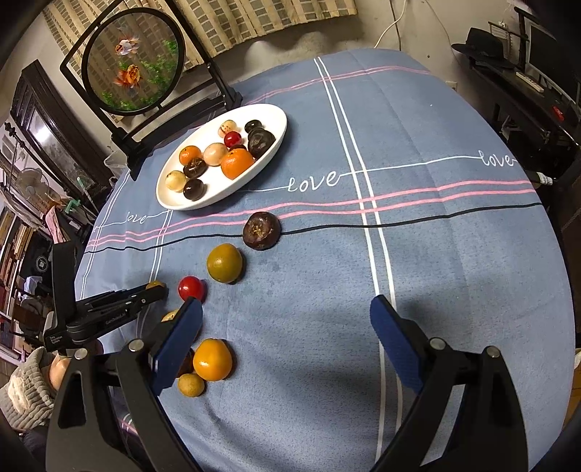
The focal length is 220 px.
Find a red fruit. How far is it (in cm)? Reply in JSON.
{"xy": [190, 285], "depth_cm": 22.8}
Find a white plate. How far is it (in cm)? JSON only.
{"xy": [273, 118], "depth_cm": 33.9}
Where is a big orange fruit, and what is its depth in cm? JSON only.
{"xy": [239, 159], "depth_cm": 27.7}
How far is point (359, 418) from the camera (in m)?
0.125
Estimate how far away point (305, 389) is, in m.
0.154
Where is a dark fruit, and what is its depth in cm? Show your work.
Position in the image: (261, 233)
Opposite edges: (253, 248), (271, 213)
Apparent size = √((271 − 253)² + (248 − 213)²) = 39 px
True size ≈ 4.2 cm
Depth = focal length × true size ÷ apparent size = 220 × 4.2 ÷ 39 = 23.7 cm
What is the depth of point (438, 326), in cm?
13.7
